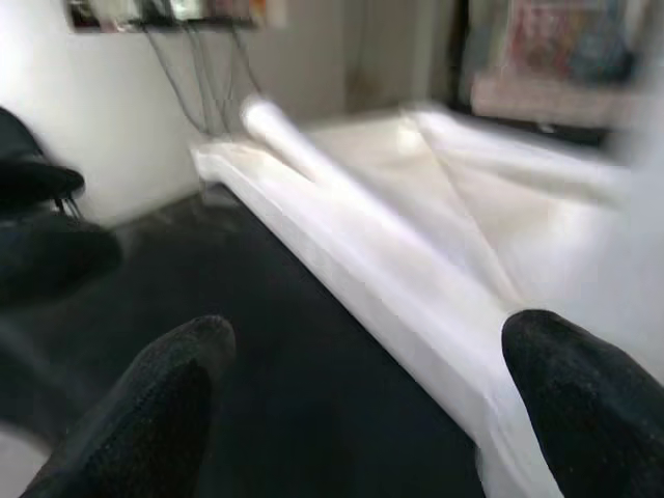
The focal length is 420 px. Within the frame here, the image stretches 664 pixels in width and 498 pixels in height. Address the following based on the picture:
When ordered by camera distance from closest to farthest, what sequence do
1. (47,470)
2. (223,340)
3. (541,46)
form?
1. (47,470)
2. (223,340)
3. (541,46)

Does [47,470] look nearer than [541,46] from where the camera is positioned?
Yes

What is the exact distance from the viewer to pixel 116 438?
0.061 metres

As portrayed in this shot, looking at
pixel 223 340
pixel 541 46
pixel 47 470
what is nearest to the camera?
pixel 47 470

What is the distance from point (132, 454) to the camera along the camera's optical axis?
0.061m

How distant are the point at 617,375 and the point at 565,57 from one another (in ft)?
3.512

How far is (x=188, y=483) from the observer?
2.85 inches

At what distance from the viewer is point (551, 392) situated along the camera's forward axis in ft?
0.258

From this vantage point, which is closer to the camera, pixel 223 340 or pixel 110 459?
pixel 110 459

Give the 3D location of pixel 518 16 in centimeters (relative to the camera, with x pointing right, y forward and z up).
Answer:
(43.6, 94.9, 52.6)

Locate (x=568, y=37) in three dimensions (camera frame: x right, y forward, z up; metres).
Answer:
(0.524, 0.904, 0.454)

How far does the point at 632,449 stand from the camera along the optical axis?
61 mm

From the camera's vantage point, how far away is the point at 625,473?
0.202 feet

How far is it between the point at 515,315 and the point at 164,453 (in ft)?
0.259

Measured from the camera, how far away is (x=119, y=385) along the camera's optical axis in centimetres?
7.0

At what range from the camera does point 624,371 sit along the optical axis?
67mm

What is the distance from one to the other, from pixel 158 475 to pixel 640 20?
3.406ft

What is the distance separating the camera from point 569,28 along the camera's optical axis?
35.38 inches

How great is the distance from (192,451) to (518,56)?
1129mm

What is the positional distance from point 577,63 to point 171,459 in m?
1.105

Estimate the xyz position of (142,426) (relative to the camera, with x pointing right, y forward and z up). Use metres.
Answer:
(-0.028, 0.064, -0.028)

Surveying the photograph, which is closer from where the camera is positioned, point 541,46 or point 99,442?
point 99,442
